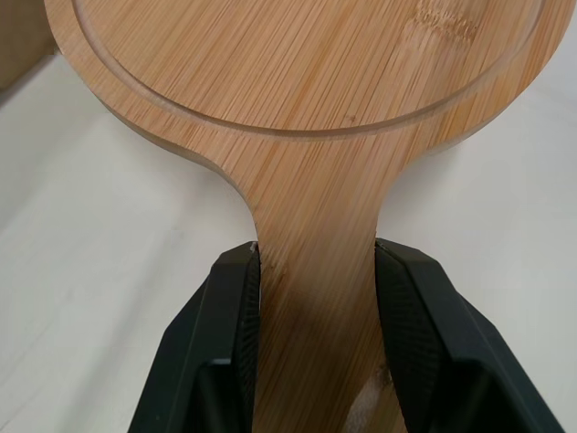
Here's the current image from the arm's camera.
> For this image, determine the depth of the handle at (x=316, y=343). Use centimeters. Answer in JSON.
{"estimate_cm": 8.8}
> Work out whether the point at (x=66, y=311) or the point at (x=282, y=357) is the more distant one. Answer in JSON.
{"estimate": "point at (x=66, y=311)"}
> Out of the point at (x=103, y=92) and the point at (x=356, y=330), which is closer in? Answer in JSON.
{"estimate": "point at (x=356, y=330)"}
